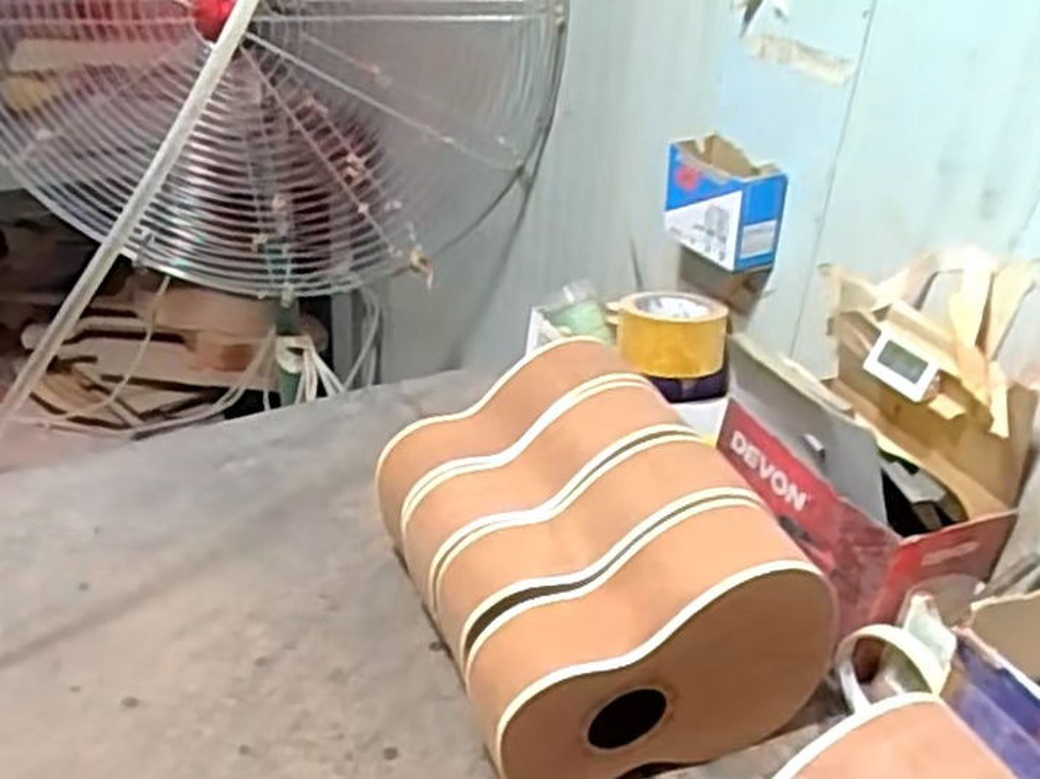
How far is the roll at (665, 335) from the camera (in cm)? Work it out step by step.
Edges: (615, 333), (727, 333)
True span ≈ 10.9 cm
Span in pixels = 727 - 615 = 112 px
Focal length ≈ 1010 px
Distance from the camera = focal length * true span / span in pixels = 1010 * 10.9 / 112 = 98.3 cm
